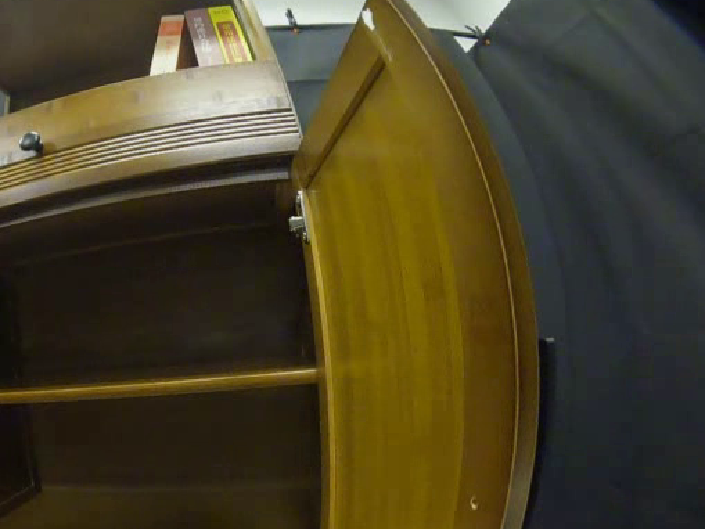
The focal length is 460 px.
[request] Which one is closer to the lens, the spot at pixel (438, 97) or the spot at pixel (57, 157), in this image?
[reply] the spot at pixel (438, 97)
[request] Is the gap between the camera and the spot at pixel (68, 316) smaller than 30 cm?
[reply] no
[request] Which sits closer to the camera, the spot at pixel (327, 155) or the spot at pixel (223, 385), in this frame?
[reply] the spot at pixel (327, 155)
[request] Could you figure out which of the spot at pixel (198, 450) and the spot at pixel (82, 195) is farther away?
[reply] the spot at pixel (198, 450)
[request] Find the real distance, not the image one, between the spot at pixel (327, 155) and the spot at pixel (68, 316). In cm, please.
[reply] roughly 68.4 cm
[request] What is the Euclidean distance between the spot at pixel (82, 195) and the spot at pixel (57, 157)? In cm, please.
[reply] roughly 6.8 cm
